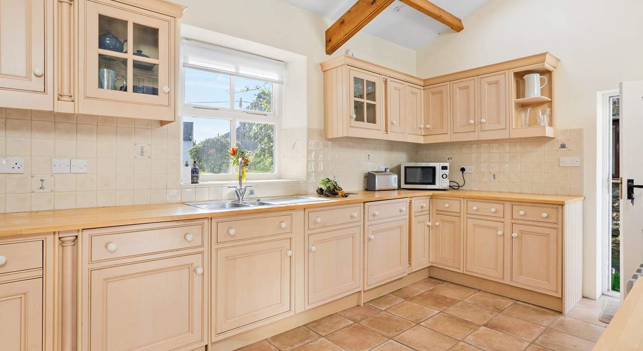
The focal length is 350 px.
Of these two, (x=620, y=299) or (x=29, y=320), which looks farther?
(x=620, y=299)

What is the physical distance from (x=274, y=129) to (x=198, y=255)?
1.73m

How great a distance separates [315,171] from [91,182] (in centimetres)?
185

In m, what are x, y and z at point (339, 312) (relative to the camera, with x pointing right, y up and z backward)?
(0.15, -1.12, -2.85)

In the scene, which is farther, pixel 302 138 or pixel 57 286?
pixel 302 138

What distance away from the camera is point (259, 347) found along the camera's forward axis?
2283 mm

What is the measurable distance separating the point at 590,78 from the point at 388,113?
1804mm

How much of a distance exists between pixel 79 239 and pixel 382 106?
2.80m

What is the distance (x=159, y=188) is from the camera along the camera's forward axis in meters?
2.45

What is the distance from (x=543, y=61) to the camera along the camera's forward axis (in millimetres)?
3117

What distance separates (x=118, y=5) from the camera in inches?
78.2

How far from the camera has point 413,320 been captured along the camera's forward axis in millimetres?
2693

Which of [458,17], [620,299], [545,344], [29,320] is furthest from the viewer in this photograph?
[458,17]

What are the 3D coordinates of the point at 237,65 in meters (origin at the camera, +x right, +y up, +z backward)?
(-0.75, 0.98, -3.08)

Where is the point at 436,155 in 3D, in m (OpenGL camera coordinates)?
(1.43, 0.24, -4.28)

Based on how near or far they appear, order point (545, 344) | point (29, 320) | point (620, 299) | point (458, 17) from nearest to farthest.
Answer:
point (29, 320) < point (545, 344) < point (620, 299) < point (458, 17)

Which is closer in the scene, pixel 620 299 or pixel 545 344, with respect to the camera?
pixel 545 344

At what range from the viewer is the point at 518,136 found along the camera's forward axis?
3.30m

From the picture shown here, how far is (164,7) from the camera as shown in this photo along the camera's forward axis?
2133mm

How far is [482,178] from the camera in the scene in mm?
3855

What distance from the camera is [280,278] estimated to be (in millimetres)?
2393

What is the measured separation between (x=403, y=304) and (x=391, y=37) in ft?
9.65

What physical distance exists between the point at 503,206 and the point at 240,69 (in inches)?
105
